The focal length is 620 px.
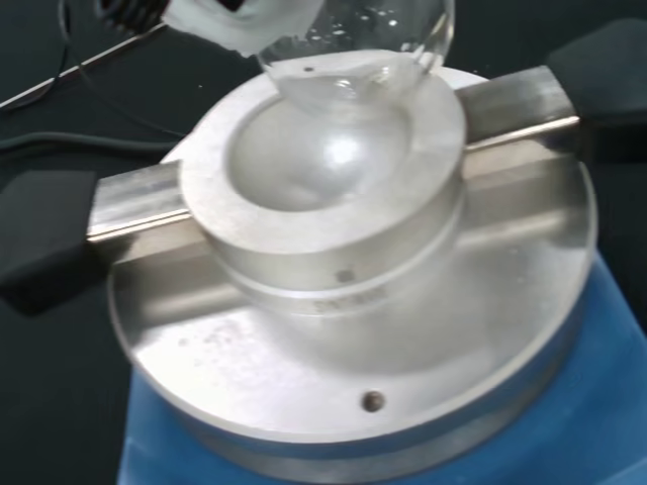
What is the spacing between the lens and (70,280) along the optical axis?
167 mm

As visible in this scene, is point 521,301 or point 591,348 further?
point 591,348

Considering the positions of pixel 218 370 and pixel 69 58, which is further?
pixel 69 58

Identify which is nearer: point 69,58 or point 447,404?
point 447,404

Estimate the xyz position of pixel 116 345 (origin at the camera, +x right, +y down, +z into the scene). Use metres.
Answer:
(-0.098, 0.048, 0.292)

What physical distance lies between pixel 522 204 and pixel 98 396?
203 mm

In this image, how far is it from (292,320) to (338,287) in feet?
0.059

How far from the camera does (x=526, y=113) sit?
6.30 inches

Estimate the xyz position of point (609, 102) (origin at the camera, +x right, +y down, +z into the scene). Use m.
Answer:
(0.070, -0.035, 0.154)

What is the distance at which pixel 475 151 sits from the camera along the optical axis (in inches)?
6.27

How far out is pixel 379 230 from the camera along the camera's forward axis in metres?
0.143

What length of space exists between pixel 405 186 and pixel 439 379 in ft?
0.152

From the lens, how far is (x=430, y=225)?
0.501ft

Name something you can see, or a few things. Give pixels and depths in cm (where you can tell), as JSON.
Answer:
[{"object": "metal bowl", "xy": [324, 166], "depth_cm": 17.9}, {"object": "flask", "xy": [355, 44]}]

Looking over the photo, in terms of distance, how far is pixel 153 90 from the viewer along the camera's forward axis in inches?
16.70

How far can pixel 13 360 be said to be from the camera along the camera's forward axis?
0.300m

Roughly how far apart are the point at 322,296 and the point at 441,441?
1.87 inches

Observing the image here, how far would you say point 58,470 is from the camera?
257mm
